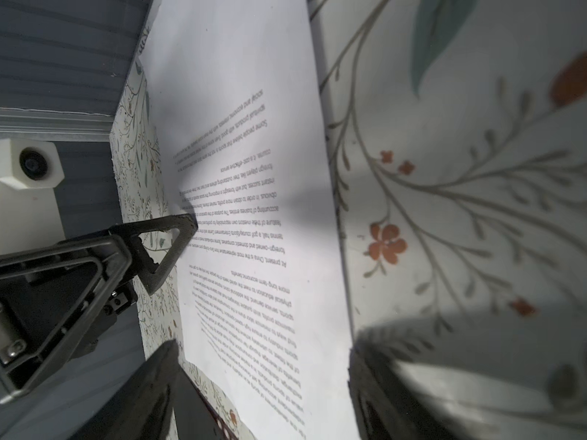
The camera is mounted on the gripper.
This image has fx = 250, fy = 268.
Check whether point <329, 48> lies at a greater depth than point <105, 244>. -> No
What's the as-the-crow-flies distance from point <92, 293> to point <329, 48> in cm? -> 14.9 cm
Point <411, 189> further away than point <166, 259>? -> No
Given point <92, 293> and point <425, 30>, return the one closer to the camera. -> Point <425, 30>
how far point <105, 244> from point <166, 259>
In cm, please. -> 9.5 cm
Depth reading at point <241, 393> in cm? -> 18.4 cm
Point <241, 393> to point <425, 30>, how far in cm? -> 21.7 cm
